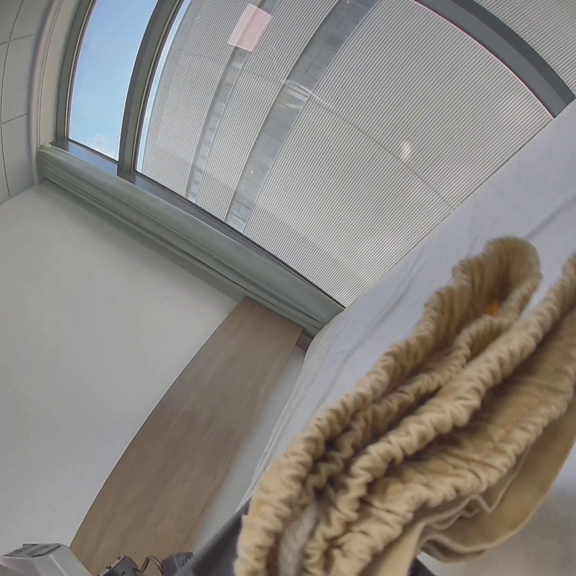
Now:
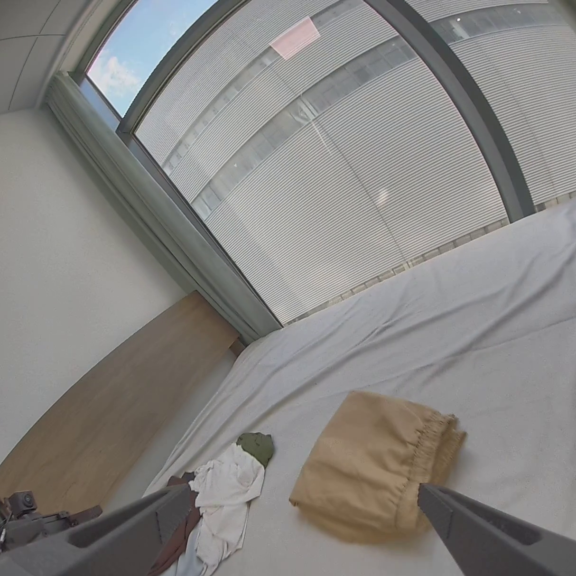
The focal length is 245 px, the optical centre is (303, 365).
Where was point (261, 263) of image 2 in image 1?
[303, 248]
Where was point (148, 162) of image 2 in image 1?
[165, 193]
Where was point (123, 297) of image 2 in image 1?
[177, 323]
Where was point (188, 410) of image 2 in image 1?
[267, 419]
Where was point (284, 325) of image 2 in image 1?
[346, 306]
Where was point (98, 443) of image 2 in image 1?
[181, 471]
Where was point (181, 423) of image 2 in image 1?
[263, 434]
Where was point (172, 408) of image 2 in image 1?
[250, 420]
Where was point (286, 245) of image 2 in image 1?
[323, 220]
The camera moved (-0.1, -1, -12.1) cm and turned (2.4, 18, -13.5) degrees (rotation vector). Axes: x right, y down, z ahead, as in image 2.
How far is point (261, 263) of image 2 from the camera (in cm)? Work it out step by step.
In image 1: (303, 248)
Lens distortion: too large to triangulate
Estimated depth ~ 132.6 cm
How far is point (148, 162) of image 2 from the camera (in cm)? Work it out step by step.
In image 1: (165, 193)
Lens distortion: too large to triangulate
Estimated depth ~ 104.2 cm
